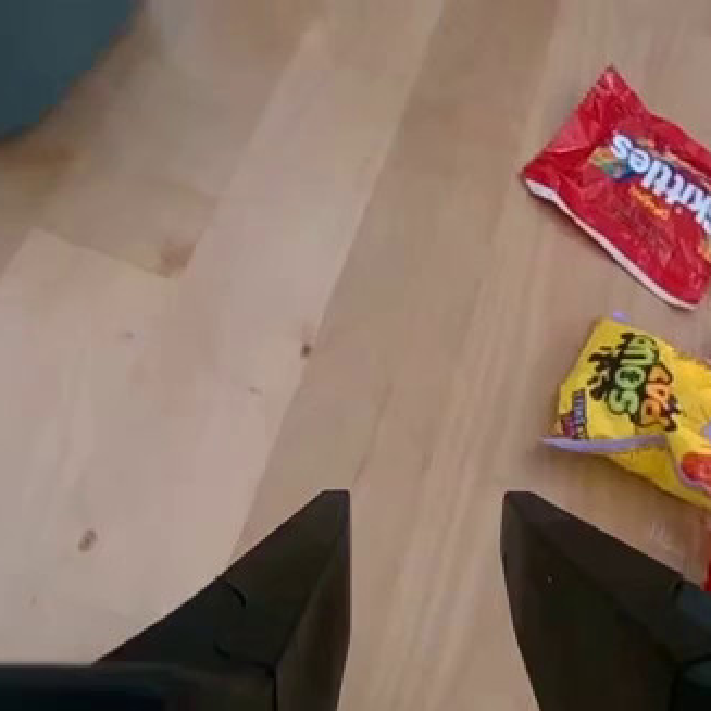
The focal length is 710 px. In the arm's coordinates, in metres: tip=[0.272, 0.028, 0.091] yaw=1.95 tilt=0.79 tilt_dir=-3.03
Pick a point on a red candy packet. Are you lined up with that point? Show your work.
Red candy packet: pixel (627, 175)
Going straight down, the gripper lands at: (322, 603)
Error right in the picture ≈ 0.112 m
Error up in the picture ≈ 0.161 m
Picture right, in the arm's axes = (cos(yaw), sin(yaw)) = (cos(1.95), sin(1.95)) = (-0.370, 0.929)
Picture up, in the arm's axes = (-sin(yaw), cos(yaw)) = (-0.929, -0.370)
Move = error right * picture right + error up * picture up = 0.112 * (-0.370, 0.929) + 0.161 * (-0.929, -0.370) = (-0.191, 0.044) m
Goal = tip + move = (0.272, 0.028) + (-0.191, 0.044) = (0.081, 0.072) m
Length of the move = sqrt((-0.191)^2 + 0.044^2) = 0.196 m
Lined up (within 0.02 m)? 0.196 >= 0.02, so no
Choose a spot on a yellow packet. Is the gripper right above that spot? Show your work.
Yellow packet: pixel (646, 412)
Going straight down, the gripper lands at: (322, 603)
Error right in the picture ≈ 0.094 m
Error up in the picture ≈ 0.056 m
Picture right, in the arm's axes = (cos(yaw), sin(yaw)) = (cos(1.95), sin(1.95)) = (-0.370, 0.929)
Picture up, in the arm's axes = (-sin(yaw), cos(yaw)) = (-0.929, -0.370)
Move = error right * picture right + error up * picture up = 0.094 * (-0.370, 0.929) + 0.056 * (-0.929, -0.370) = (-0.087, 0.067) m
Goal = tip + move = (0.272, 0.028) + (-0.087, 0.067) = (0.185, 0.095) m
Length of the move = sqrt((-0.087)^2 + 0.067^2) = 0.110 m
Lined up (within 0.02 m)? 0.110 >= 0.02, so no
